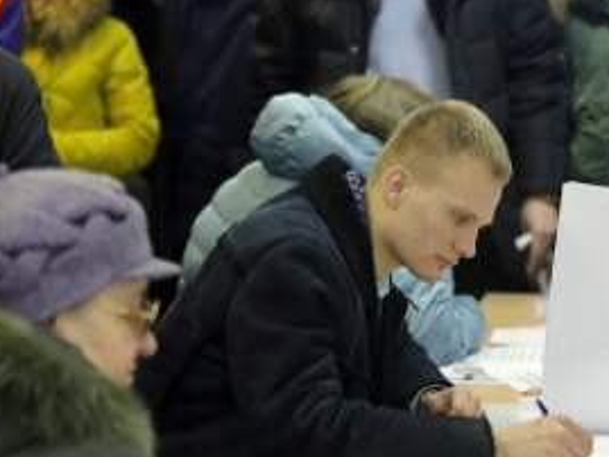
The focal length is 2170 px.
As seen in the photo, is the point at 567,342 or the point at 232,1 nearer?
the point at 567,342

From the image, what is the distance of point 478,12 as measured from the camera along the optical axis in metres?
5.48

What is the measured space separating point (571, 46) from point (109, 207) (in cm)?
357

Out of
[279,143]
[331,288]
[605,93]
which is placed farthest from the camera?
[605,93]

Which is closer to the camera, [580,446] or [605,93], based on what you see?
[580,446]

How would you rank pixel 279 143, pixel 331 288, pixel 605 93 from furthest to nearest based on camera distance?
pixel 605 93 > pixel 279 143 > pixel 331 288

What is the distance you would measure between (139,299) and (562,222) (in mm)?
1302

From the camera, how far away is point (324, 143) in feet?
12.7

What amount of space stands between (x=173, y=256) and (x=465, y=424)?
334cm

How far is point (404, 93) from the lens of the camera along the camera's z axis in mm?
4095

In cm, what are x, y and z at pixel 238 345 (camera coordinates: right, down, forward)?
(-10, 17, 320)

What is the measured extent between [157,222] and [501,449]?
334 centimetres

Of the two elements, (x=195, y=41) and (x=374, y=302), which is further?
(x=195, y=41)

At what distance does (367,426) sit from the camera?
3.16 m

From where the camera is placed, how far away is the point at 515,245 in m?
5.33

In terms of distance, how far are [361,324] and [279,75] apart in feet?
8.20

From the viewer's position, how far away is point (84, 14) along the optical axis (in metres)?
6.06

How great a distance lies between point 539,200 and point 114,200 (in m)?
3.09

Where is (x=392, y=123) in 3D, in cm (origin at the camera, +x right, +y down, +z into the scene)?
(16, -20, 402)

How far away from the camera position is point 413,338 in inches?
157

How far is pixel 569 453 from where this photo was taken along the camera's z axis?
128 inches

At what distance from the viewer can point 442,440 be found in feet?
10.4

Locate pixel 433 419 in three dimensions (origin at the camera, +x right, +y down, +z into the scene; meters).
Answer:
(0.19, 0.28, 3.22)
